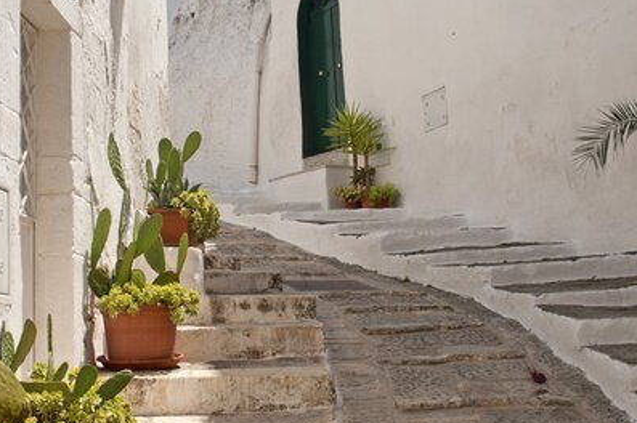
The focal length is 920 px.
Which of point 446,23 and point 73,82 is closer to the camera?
point 73,82

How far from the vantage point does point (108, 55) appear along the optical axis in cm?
516

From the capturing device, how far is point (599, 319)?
4726 mm

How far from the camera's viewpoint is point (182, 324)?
16.5 feet

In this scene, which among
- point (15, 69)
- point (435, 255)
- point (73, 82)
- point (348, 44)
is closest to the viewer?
point (15, 69)

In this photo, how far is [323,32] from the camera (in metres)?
11.7

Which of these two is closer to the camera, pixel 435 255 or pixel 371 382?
pixel 371 382

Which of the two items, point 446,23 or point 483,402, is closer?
point 483,402

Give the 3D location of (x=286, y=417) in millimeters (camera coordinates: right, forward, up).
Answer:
(-142, 4091, -911)

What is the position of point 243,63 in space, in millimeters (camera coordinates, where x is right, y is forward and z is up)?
(-1132, 13830, 2229)

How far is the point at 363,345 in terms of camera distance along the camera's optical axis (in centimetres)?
516

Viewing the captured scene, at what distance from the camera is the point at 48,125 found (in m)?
4.21

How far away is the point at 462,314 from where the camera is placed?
18.9ft

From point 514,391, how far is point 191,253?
80.8 inches

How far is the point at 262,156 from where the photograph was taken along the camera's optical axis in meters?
12.8

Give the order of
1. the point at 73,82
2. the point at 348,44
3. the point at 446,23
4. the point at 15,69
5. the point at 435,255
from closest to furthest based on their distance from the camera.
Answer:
1. the point at 15,69
2. the point at 73,82
3. the point at 435,255
4. the point at 446,23
5. the point at 348,44

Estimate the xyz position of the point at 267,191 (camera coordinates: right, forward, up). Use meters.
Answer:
(-0.67, 11.96, 0.26)

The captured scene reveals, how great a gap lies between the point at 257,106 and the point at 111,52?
790 centimetres

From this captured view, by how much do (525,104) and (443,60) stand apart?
1409 mm

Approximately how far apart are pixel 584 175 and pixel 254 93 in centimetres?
714

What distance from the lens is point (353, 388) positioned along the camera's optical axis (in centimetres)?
446

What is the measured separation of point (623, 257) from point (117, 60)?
349 cm

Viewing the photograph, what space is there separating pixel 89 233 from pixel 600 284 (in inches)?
125
